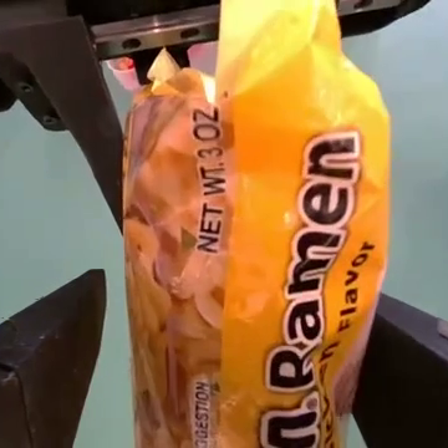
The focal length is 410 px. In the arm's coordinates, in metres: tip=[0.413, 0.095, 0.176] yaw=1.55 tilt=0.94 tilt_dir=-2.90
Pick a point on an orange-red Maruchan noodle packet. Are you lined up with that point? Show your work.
Orange-red Maruchan noodle packet: pixel (259, 147)
Going straight down, the gripper lands at: (289, 391)
Gap right in the picture ≈ 0.020 m (as if seen from straight overhead; perspective puts the point's pixel left of the landing spot)
Gap up in the picture ≈ 0.000 m
Picture right, in the arm's axes = (cos(yaw), sin(yaw)) = (cos(1.55), sin(1.55)) = (0.021, 1.000)
Picture up, in the arm's axes = (-sin(yaw), cos(yaw)) = (-1.000, 0.021)
Move = gap right × picture right + gap up × picture up = 0.020 × (0.021, 1.000) + 0.000 × (-1.000, 0.021) = (0.000, 0.020) m
Target = tip + move = (0.413, 0.095) + (0.000, 0.020) = (0.413, 0.115) m
Distance to move = √(0.000² + 0.020²) = 0.02000 m
Lined up (within 0.02 m)? 0.02000 ≥ 0.02, so no
